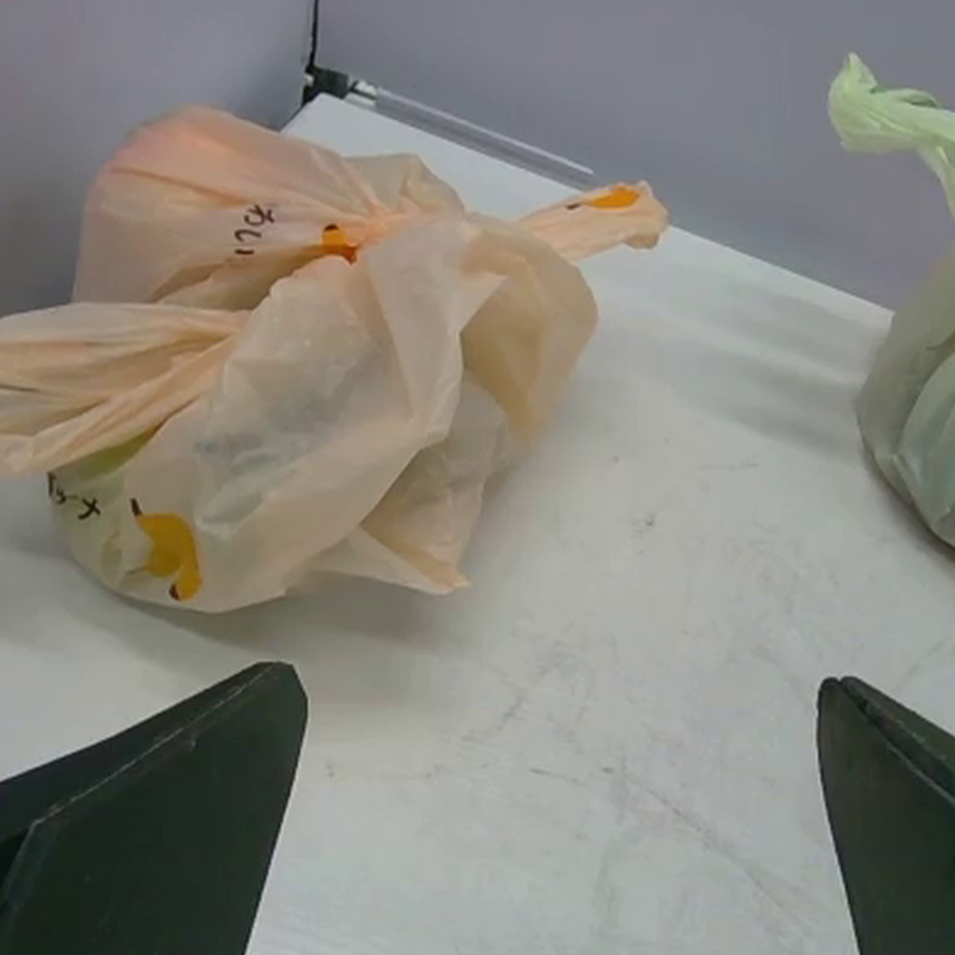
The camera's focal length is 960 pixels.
The side offset from the fingertips to the bag near x=291, y=377 works out to 96 mm left.
The depth of the bag near x=291, y=377 is 317 mm.
